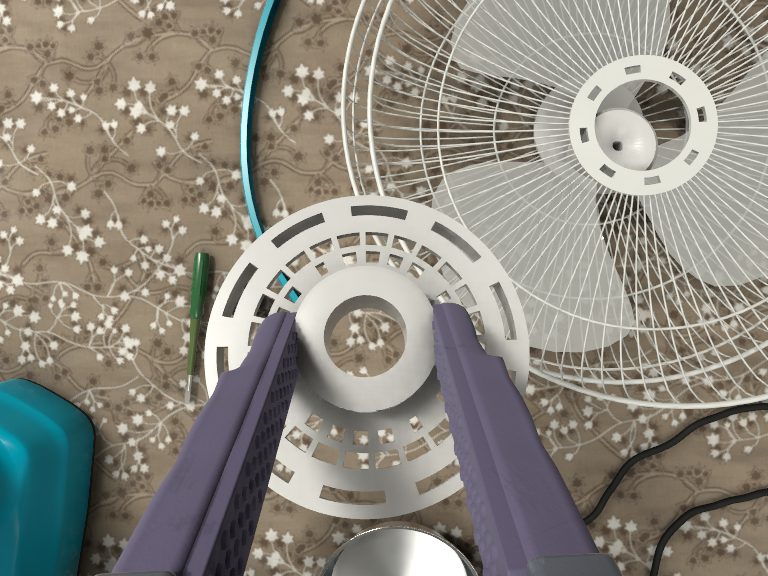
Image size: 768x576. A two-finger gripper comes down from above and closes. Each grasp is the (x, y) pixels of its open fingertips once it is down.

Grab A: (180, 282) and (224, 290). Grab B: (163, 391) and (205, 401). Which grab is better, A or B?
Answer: A

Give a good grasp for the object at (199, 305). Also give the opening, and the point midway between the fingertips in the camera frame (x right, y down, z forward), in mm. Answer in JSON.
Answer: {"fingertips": [[180, 325], [213, 329]], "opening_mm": 31, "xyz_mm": [-174, 37, 471]}

